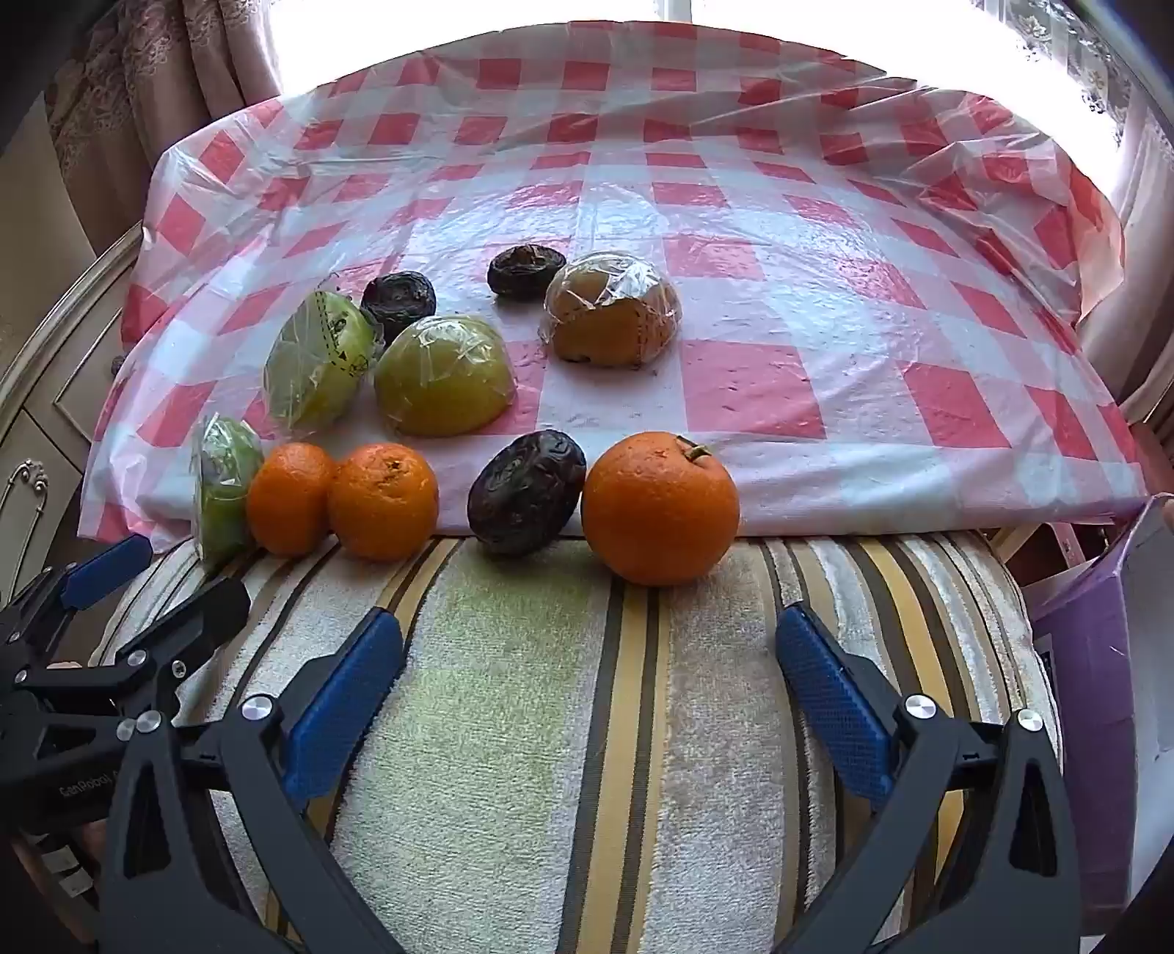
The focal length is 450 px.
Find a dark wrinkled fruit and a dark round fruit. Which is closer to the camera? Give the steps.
Dark wrinkled fruit: pixel (397, 299), depth ≈ 19.4 cm
Dark round fruit: pixel (523, 498), depth ≈ 12.2 cm
Depths: 12.2 < 19.4
Closer to the camera: dark round fruit
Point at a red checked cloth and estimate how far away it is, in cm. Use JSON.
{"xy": [882, 256], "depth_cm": 24.4}
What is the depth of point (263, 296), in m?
0.272
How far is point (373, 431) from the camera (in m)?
0.174
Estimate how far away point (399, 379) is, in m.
0.160
